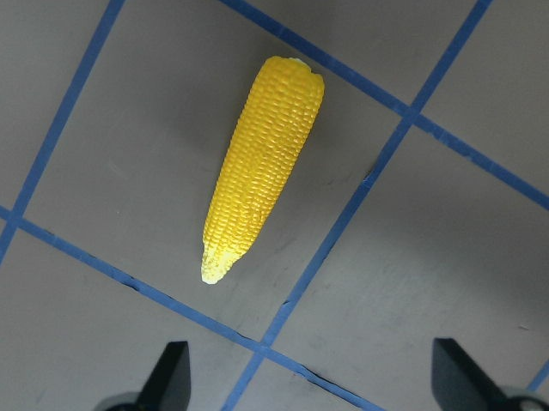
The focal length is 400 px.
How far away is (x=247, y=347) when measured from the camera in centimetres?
35.6

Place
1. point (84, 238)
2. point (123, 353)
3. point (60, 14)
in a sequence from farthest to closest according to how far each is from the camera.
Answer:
point (123, 353)
point (84, 238)
point (60, 14)

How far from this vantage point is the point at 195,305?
0.348 m

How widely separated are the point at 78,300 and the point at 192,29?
0.809 feet

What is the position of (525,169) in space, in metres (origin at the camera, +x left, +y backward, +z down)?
(-0.206, -0.324, -0.030)

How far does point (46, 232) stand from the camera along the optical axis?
0.334 m

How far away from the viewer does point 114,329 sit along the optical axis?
35.2 cm

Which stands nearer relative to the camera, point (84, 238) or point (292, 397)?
point (84, 238)

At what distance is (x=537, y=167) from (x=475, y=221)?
6.6 cm

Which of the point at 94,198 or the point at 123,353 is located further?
the point at 123,353

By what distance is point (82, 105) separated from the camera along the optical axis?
31.3 centimetres

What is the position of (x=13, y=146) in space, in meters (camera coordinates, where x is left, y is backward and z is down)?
(0.209, -0.319, -0.048)

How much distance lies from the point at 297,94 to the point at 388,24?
0.099 metres

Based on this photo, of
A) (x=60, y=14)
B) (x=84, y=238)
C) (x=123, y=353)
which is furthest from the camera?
(x=123, y=353)

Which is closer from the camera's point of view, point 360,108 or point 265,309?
point 360,108

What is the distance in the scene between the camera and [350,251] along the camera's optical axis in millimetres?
338

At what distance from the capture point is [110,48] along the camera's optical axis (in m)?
0.304

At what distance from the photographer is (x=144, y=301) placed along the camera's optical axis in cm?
34.7

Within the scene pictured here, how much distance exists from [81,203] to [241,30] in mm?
191

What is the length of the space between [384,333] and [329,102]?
207 mm

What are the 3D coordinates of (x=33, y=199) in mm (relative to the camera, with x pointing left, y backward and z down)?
(198, -328, -5)

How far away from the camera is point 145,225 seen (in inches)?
13.12

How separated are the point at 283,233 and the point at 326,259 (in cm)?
4.3
